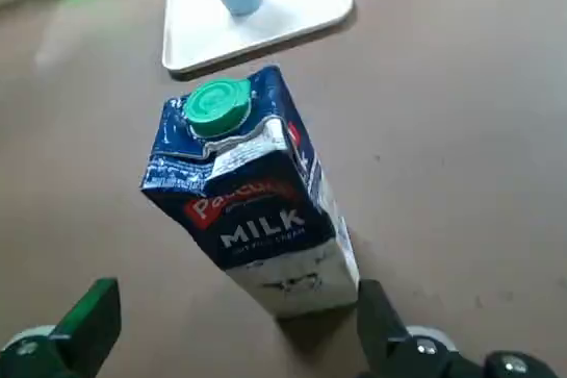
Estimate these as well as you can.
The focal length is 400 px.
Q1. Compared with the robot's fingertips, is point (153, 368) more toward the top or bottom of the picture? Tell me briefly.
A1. Point (153, 368) is nearer the bottom of the picture than the robot's fingertips.

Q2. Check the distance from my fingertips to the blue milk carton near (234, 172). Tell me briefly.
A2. From the fingertips, the distance to the blue milk carton near (234, 172) comes to 4.4 cm.

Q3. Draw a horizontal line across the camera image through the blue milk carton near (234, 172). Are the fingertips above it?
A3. No.

